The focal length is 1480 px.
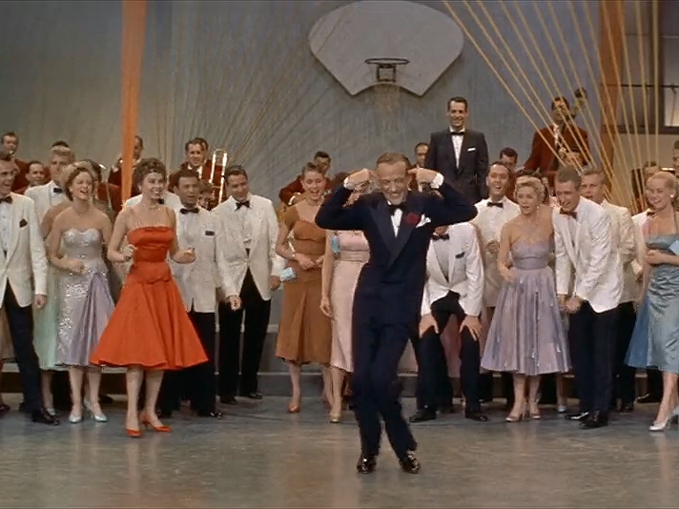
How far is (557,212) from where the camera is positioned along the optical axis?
323 inches

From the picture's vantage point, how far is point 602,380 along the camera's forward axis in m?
8.03

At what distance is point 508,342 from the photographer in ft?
27.2

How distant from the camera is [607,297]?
8.03 meters

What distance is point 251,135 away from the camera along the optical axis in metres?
12.9

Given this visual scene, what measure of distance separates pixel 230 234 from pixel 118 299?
42.3 inches

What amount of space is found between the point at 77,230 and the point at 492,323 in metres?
2.38

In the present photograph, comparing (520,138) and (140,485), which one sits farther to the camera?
(520,138)

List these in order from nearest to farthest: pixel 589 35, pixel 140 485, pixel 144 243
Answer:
pixel 140 485 → pixel 144 243 → pixel 589 35

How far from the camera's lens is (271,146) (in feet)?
43.2

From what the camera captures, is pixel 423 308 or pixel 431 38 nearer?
pixel 423 308

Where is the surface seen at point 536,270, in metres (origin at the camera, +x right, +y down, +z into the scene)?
(1.10, 0.09, 8.27)

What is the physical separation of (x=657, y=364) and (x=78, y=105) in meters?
7.93

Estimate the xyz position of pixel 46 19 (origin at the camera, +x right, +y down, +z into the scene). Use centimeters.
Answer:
(-287, -230, 1456)

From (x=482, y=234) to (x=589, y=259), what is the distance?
86cm

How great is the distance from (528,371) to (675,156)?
160cm

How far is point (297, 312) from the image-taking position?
347 inches

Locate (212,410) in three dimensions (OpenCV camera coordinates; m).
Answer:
(-0.74, 0.90, 8.57)

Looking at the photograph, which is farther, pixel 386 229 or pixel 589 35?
pixel 589 35

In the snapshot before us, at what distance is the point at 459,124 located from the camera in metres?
9.58

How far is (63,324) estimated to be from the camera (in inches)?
323

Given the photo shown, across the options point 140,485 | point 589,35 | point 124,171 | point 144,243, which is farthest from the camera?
point 589,35

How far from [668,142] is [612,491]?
8.14 m
